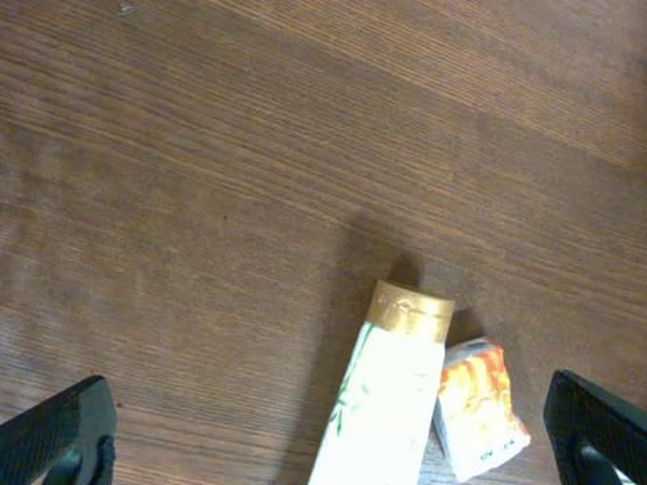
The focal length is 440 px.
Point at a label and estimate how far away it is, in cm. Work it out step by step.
Location: (375, 439)
Edges: (337, 402), (427, 430)
Span in the image = √((427 − 337)² + (430 − 402)²) = 94 px
Actual span ≈ 5.4 cm
Depth = focal length × actual span ÷ span in the image = 440 × 5.4 ÷ 94 = 25.3 cm
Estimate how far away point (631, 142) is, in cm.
31.3
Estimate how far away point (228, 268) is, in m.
0.268
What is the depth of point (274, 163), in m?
0.271
